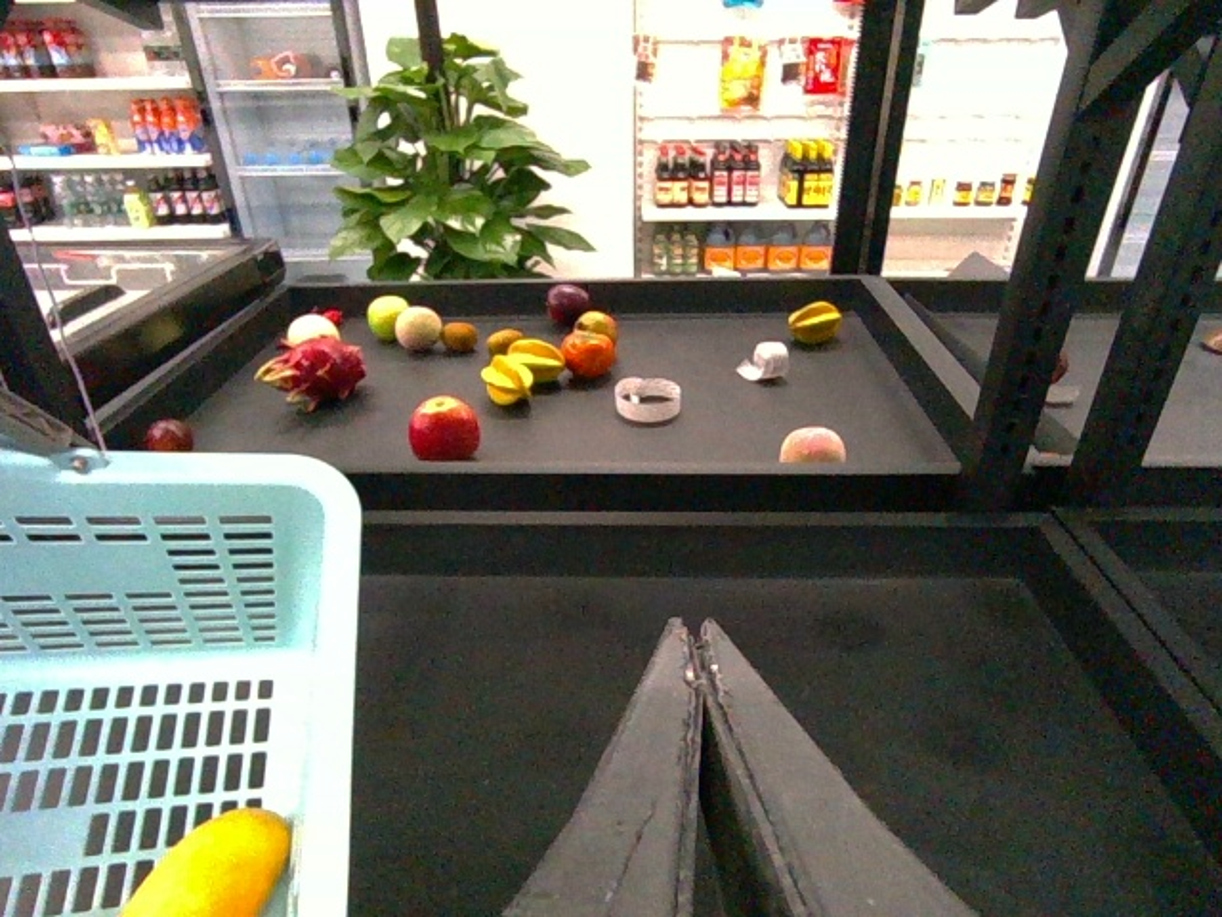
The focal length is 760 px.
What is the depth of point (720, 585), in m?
0.792
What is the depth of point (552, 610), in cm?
76.8
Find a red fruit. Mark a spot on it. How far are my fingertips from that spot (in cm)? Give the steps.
Where the fingertips would meet: at (671, 637), depth ≈ 10.0 cm
Red fruit: at (319, 371), depth ≈ 113.7 cm
Forward = object depth − fingertip depth = 113.7 − 10.0 = 103.7 cm
Right of the fingertips ≈ -44.6 cm
Down from the fingertips ≈ -16.6 cm
Straight-line distance = √(forward² + right² + down²) = √(103.7² + (-44.6)² + (-16.6)²) = 114.1 cm
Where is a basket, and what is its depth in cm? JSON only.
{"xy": [180, 587], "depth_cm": 43.7}
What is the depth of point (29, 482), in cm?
36.3
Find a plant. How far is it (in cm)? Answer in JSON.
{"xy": [451, 214], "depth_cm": 210.3}
